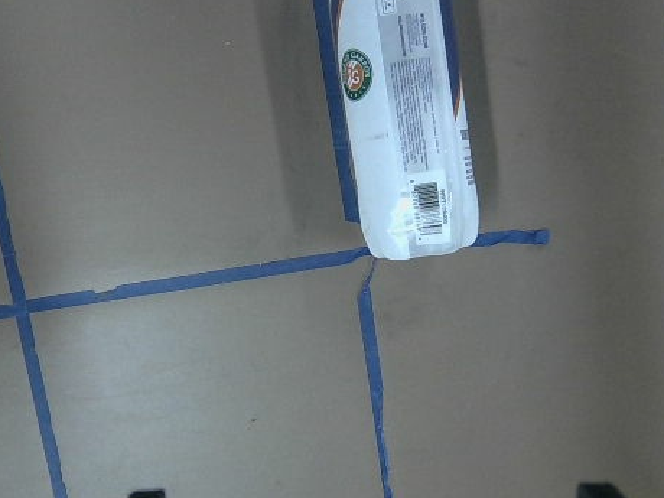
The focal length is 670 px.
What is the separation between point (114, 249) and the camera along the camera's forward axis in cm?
46.8

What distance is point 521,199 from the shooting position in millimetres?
472

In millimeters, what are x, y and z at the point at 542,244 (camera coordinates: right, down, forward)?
(148, -3, 476)

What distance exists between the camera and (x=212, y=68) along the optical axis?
456mm

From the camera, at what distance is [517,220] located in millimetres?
474

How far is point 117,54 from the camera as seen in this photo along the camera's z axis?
45.3 cm

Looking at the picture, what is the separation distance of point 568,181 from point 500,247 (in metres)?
0.065

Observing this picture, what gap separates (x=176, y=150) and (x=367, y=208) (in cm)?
14.5

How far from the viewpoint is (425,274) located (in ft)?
1.563

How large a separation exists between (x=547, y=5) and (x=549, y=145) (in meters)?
0.093

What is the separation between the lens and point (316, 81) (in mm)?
460

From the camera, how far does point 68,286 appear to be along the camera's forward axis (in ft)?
1.544

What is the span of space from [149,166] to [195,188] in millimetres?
35

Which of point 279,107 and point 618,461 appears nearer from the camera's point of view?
point 279,107

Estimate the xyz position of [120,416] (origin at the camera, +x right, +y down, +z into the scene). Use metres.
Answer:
(-0.154, 0.122, 0.482)

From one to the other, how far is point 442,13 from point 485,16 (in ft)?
0.252

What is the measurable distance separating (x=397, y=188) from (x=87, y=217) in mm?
221

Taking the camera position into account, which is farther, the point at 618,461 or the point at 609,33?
the point at 618,461

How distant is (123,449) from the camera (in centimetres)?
48.5

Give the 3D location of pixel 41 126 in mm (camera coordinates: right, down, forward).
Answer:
(-200, -84, 457)
